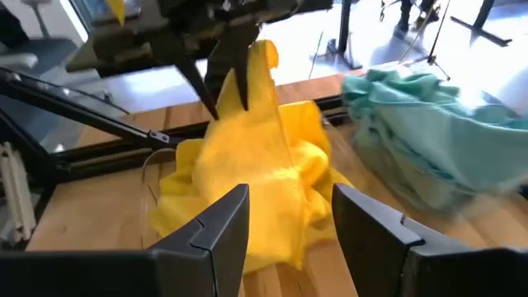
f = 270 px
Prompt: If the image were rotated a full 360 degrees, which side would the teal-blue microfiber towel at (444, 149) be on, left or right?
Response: right

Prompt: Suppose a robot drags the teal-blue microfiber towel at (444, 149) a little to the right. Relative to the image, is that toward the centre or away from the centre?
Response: away from the centre

